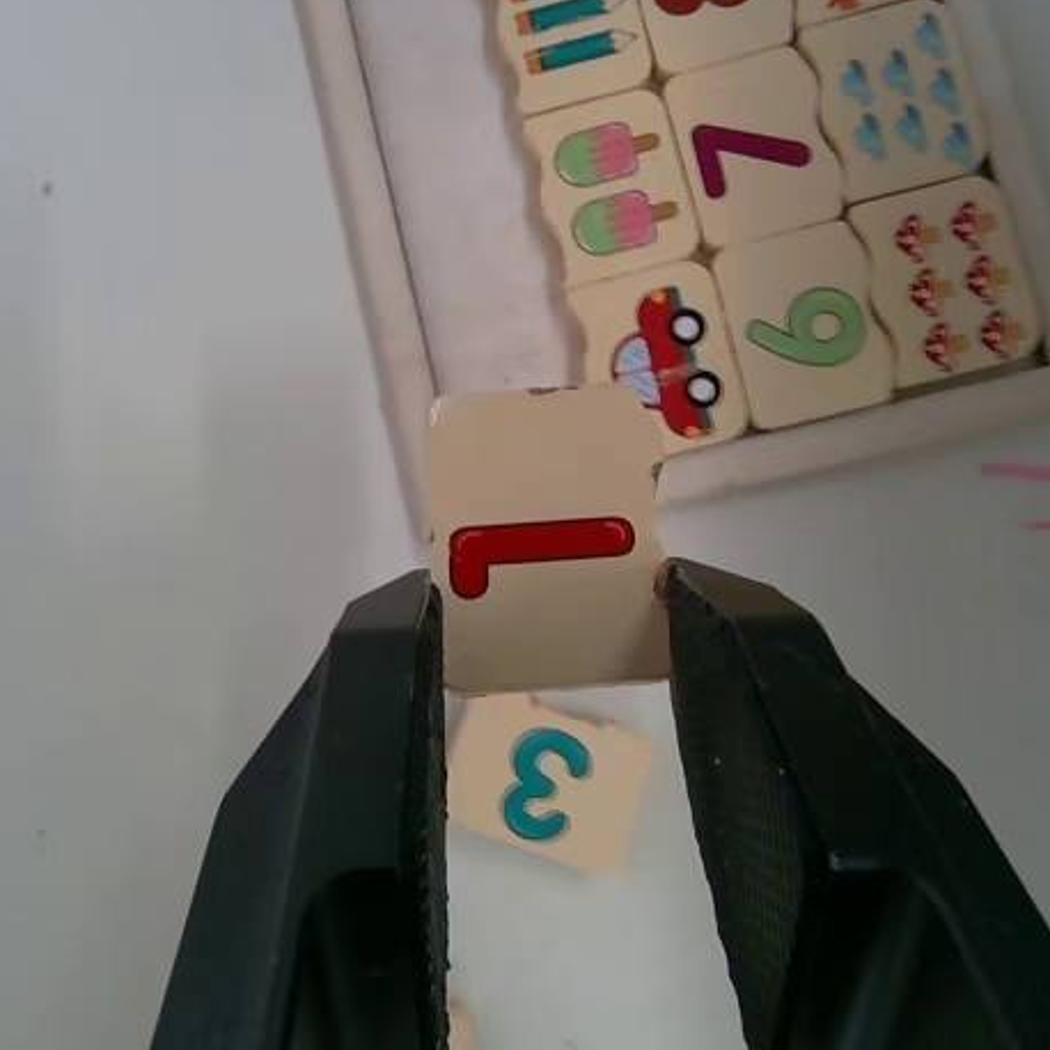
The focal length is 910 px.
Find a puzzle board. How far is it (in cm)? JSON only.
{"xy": [445, 173], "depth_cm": 17.9}
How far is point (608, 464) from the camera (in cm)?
10.0
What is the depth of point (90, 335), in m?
0.185
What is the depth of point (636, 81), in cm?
17.5
